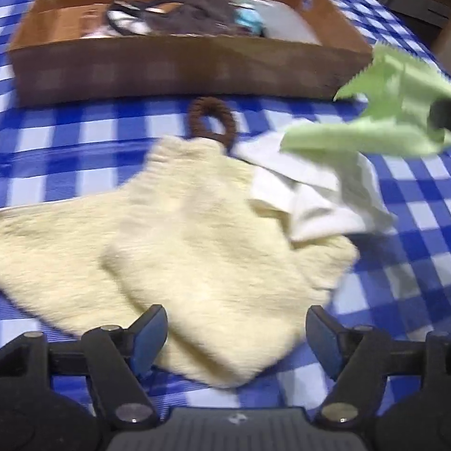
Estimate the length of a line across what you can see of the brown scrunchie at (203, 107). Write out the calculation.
Physical size ≈ 4.3 cm
Opposite edges: (188, 111), (236, 129)
Size in pixels = sqrt((236 - 188)^2 + (129 - 111)^2) = 51 px
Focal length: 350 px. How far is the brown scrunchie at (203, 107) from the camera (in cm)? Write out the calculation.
Depth = focal length * physical size / size in pixels = 350 * 4.3 / 51 = 29.5 cm
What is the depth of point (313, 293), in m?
0.188
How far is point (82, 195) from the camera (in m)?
0.221
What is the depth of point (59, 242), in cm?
20.1
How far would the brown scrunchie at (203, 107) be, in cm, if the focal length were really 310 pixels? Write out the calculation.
Depth = focal length * physical size / size in pixels = 310 * 4.3 / 51 = 26.1 cm
